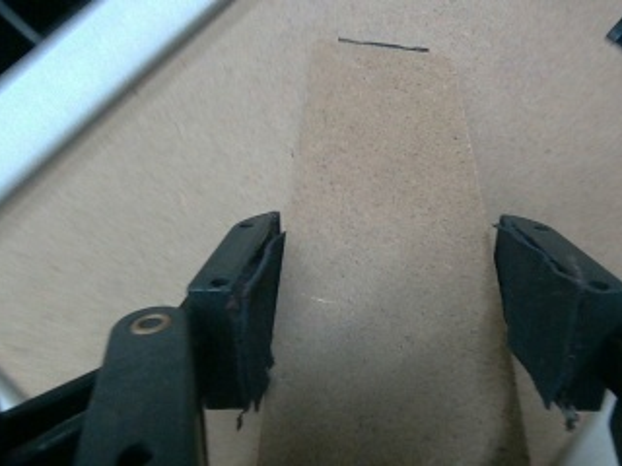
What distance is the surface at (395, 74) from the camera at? 115 millimeters
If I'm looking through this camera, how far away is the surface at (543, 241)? 73 millimeters
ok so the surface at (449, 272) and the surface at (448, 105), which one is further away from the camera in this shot the surface at (448, 105)
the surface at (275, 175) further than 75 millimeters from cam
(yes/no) yes
